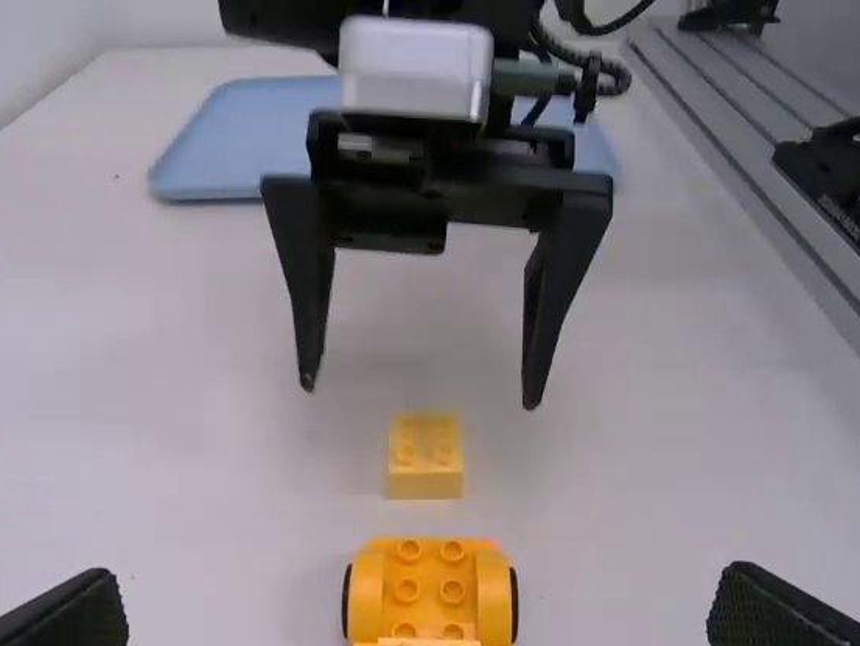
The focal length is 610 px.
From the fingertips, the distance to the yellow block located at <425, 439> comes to 177 millimetres.
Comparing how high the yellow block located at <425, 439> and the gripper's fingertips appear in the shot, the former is higher.
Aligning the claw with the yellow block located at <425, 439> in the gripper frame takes 4 millimetres to the right and 71 millimetres down.
